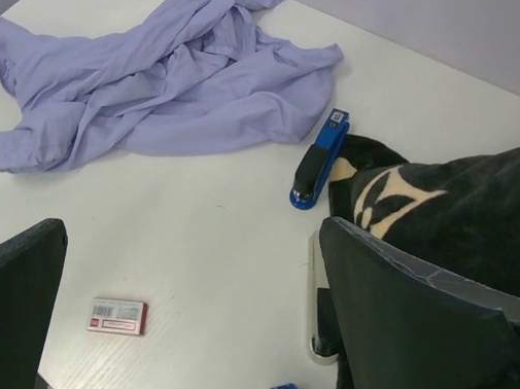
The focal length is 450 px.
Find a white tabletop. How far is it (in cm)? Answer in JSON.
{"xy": [205, 236], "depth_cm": 59.6}
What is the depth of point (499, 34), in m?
0.59
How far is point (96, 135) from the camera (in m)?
0.64
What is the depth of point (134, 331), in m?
0.54
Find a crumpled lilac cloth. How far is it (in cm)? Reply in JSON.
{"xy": [175, 81], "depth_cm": 65.5}
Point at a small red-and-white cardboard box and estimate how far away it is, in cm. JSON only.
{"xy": [117, 316], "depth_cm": 55.0}
